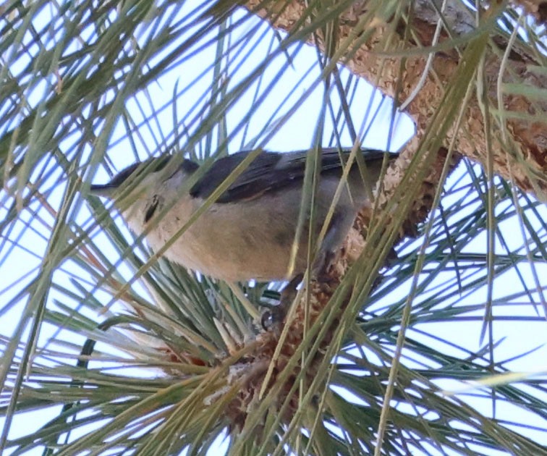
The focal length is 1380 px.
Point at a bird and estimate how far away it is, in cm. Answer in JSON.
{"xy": [244, 210], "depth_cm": 45.3}
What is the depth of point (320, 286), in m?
0.346
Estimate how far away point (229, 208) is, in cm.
45.3
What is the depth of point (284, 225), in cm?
44.8
